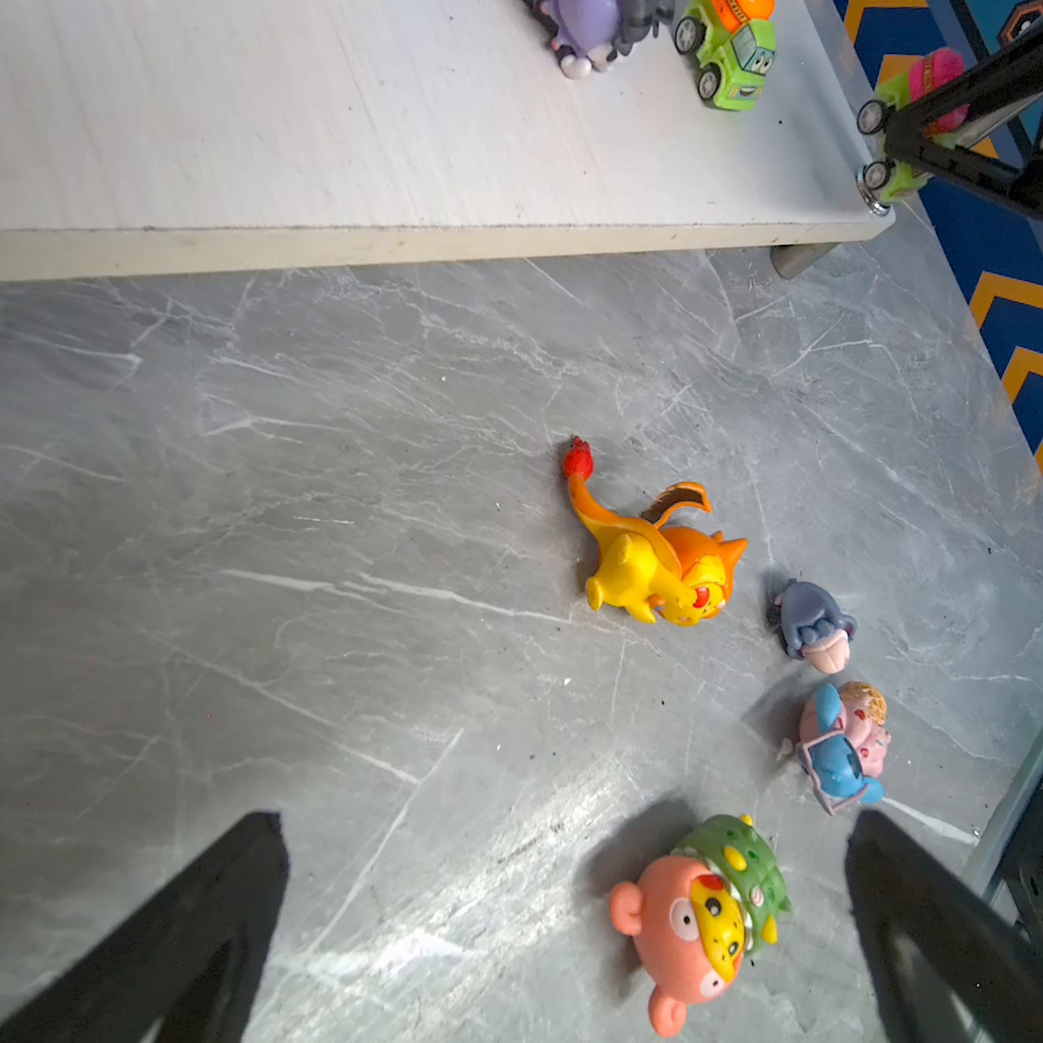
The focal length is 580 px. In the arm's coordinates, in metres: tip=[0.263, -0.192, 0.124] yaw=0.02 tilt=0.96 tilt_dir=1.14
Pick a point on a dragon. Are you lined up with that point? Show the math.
Dragon: pixel (666, 567)
Spot straight below the gripper: (382, 795)
Gap right in the picture ≈ 0.091 m
Gap up in the picture ≈ 0.074 m
Picture right, in the arm's axes = (cos(yaw), sin(yaw)) = (cos(0.02), sin(0.02)) = (1.000, 0.020)
Picture up, in the arm's axes = (-sin(yaw), cos(yaw)) = (-0.020, 1.000)
Move = gap right × picture right + gap up × picture up = 0.091 × (1.000, 0.020) + 0.074 × (-0.020, 1.000) = (0.090, 0.076) m
Goal = tip + move = (0.263, -0.192) + (0.090, 0.076) = (0.353, -0.116) m
Distance to move = √(0.090² + 0.076²) = 0.118 m
Lined up (within 0.02 m)? 0.118 ≥ 0.02, so no
